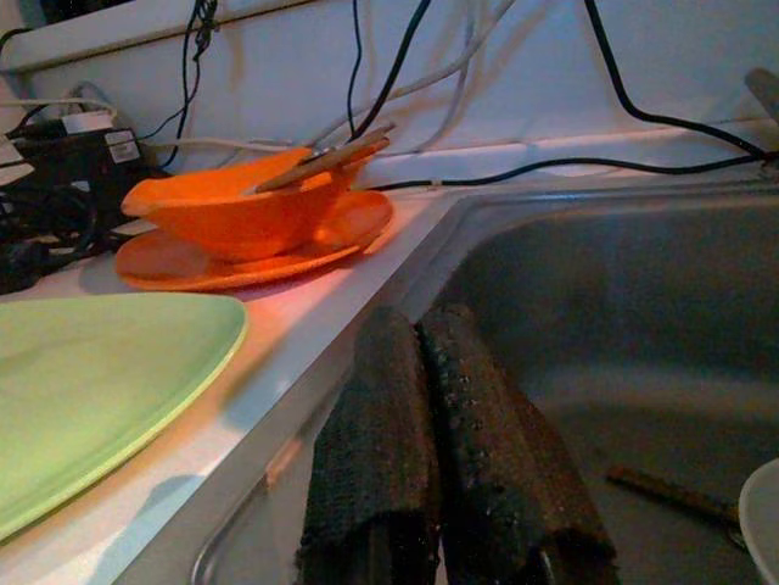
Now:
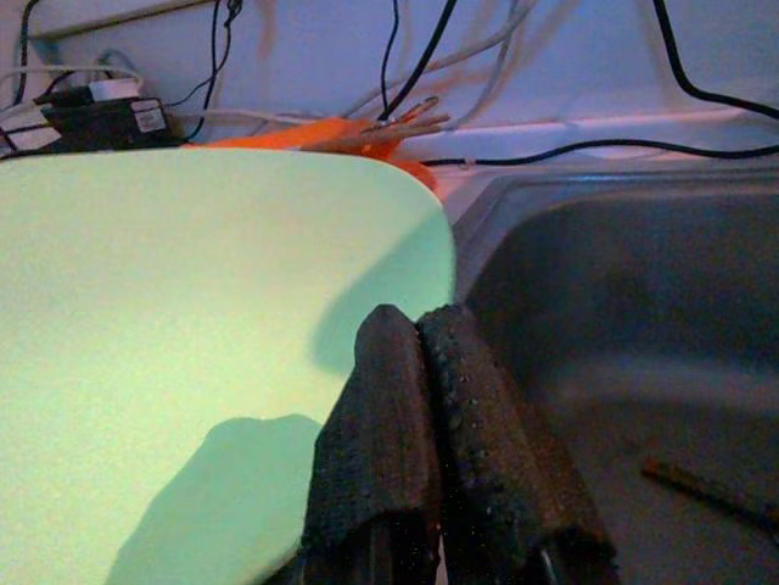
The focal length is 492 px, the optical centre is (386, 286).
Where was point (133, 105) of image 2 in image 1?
[106, 136]
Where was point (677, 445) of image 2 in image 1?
[640, 450]
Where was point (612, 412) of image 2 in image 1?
[579, 421]
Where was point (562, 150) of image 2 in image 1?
[523, 170]
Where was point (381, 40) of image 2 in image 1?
[346, 70]
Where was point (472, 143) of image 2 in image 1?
[438, 164]
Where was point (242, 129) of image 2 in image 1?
[216, 157]
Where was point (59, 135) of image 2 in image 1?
[32, 169]
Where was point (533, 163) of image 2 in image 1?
[496, 183]
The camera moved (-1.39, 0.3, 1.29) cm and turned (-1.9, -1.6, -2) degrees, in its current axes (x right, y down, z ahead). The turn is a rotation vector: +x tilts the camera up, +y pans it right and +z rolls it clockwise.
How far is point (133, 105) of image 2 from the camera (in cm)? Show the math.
Match in image 1: (106, 136)
Lens distortion: small
Without the rotation = (106, 136) rotated by (1.9, 1.6, 2) degrees = (127, 111)
Shift in x = 127 - 133 = -6 px, too small to triangulate
Estimated depth ~ 57.4 cm
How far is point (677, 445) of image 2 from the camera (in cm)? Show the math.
Match in image 1: (640, 450)
Lens distortion: small
Without the rotation = (640, 450) rotated by (1.9, 1.6, 2) degrees = (649, 443)
Shift in x = 649 - 677 = -28 px
Pixels from centre = 649 - 386 = 263 px
Depth = (focal length * move right - pixels from centre * move ahead) / shift = (492 * (-1.39) - 263 * 1.29) / (-28) = (-683.88 - 339.27) / (-28) = -1023.15 / (-28) = 36.5 cm
